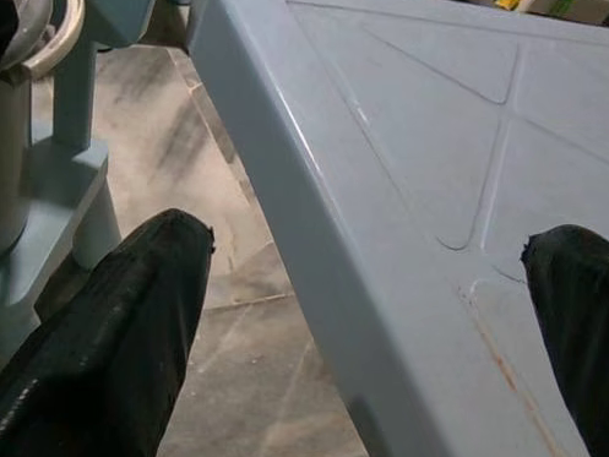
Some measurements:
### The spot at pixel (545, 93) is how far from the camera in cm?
27.5 centimeters

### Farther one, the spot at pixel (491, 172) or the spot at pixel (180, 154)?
the spot at pixel (180, 154)

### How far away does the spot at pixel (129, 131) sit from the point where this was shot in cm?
112.0 centimeters

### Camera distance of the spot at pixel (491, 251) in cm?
17.8 centimeters

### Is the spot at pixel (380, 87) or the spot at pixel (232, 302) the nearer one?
the spot at pixel (380, 87)

